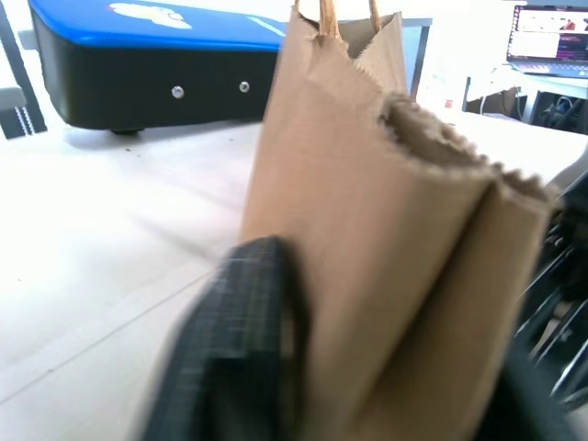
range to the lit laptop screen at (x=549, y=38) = 45.7 inches
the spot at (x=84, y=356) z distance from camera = 7.6 inches
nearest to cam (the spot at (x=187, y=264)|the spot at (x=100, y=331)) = the spot at (x=100, y=331)
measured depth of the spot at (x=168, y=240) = 11.3 inches
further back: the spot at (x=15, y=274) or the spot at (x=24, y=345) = the spot at (x=15, y=274)
